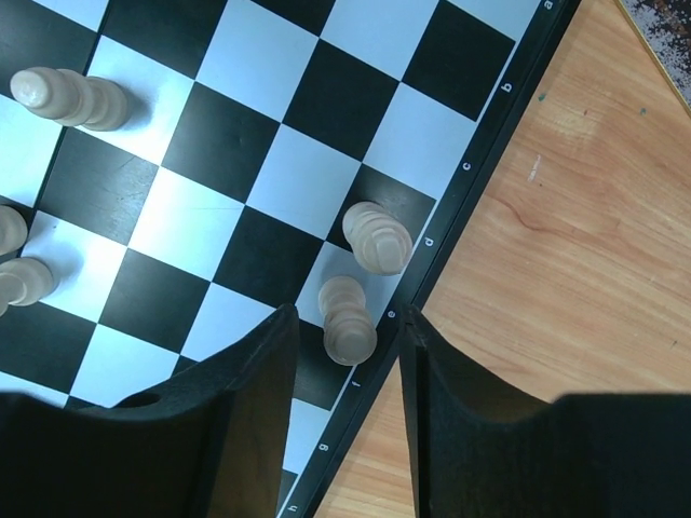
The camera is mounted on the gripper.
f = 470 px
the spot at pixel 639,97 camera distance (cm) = 19
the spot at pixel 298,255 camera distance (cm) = 17
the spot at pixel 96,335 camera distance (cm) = 18
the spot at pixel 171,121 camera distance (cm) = 16
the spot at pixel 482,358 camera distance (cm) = 21
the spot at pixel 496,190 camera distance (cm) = 19
